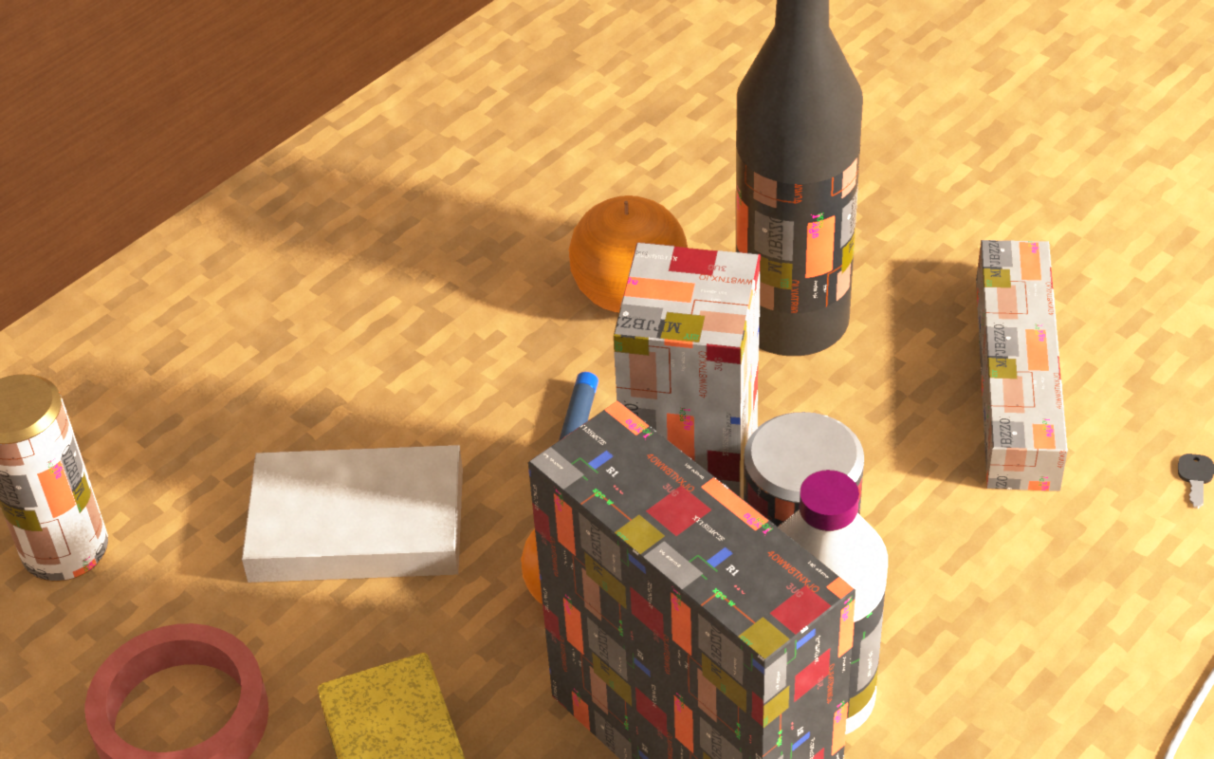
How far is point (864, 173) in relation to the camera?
1.504m

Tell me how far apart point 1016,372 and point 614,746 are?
35.4 cm

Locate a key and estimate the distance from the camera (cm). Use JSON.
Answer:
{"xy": [1196, 475], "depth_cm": 129.8}

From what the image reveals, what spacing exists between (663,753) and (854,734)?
0.123 m

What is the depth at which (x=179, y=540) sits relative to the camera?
1299mm

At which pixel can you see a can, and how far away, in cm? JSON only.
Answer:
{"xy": [45, 483], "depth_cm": 121.5}

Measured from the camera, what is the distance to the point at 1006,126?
5.027 feet

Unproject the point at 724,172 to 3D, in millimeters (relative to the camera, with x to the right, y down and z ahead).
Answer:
(83, -148, 1511)

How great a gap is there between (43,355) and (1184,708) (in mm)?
761

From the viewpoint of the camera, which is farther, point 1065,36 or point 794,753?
point 1065,36

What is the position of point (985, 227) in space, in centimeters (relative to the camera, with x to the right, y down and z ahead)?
(26.1, -10.5, 146.1)

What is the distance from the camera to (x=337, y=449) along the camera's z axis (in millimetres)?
1345

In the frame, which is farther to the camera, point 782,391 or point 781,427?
point 782,391

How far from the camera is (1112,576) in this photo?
1252mm

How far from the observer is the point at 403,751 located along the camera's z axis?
114.6cm

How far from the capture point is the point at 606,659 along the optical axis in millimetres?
1117

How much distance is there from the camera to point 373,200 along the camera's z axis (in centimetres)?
150.5

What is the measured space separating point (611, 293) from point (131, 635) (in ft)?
1.223
